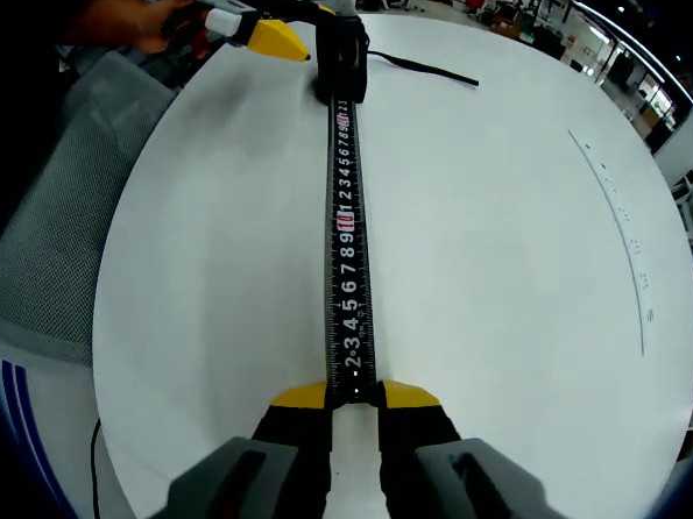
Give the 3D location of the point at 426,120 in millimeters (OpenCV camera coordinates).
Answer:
(70, -126, 187)

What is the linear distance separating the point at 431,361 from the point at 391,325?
31mm

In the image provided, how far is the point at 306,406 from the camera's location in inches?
3.22

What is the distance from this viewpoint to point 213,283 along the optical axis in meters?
0.147

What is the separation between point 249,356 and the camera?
13.0 centimetres

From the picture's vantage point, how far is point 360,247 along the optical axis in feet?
0.439

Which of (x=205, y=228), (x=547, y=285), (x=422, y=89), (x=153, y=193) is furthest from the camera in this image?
(x=422, y=89)

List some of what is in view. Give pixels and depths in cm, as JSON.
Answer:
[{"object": "blade", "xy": [353, 235], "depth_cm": 13.6}]

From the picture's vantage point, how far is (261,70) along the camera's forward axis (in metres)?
0.250

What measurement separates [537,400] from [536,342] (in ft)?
0.136

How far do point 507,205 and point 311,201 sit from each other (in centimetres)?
14.4

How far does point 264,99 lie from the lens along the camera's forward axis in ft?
0.711

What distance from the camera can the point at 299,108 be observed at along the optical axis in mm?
203

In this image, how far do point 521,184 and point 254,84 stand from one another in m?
0.313

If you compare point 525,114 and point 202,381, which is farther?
point 525,114

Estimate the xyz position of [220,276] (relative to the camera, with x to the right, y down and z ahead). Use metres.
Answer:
(-0.084, 0.011, 0.149)

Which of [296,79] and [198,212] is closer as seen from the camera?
[198,212]

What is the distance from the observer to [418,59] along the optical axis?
237mm
